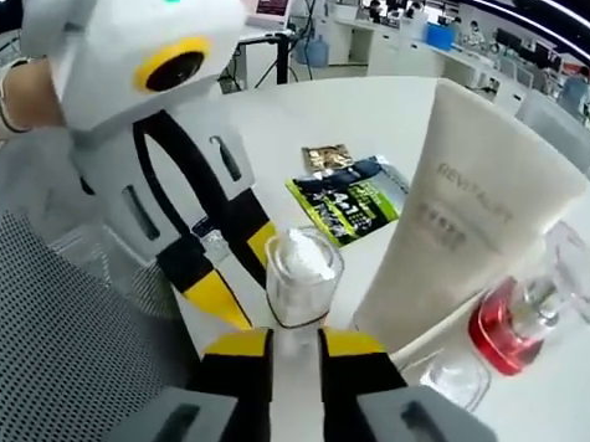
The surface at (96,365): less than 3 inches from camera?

nope

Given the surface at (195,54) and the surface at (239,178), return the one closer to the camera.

the surface at (195,54)

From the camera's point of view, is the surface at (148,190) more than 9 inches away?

nope

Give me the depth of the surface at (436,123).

3.0 inches

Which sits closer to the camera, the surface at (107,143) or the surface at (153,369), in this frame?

the surface at (107,143)

